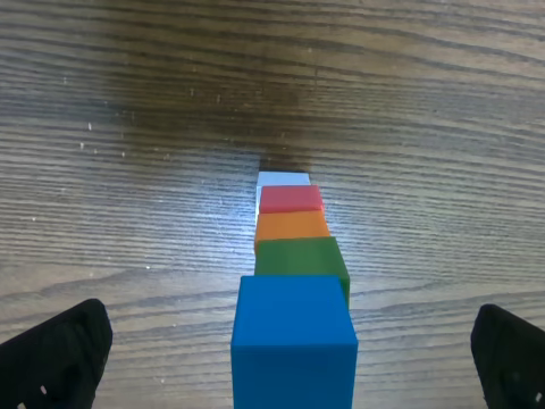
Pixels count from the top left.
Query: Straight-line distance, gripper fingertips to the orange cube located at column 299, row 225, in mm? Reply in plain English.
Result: From the end effector fingertips to the orange cube located at column 299, row 225 it is 44 millimeters.
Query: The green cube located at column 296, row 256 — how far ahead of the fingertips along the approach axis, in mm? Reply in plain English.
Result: The approach-axis offset between the TCP and the green cube located at column 296, row 256 is 25 millimeters.
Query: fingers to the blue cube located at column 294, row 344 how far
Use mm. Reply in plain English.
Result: Measured at the fingertips, my distance to the blue cube located at column 294, row 344 is 12 millimeters.
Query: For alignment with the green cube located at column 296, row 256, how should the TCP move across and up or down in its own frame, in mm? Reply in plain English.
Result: In its own frame, the gripper should go toward the green cube located at column 296, row 256 by 2 millimeters to the right and 4 millimeters up.
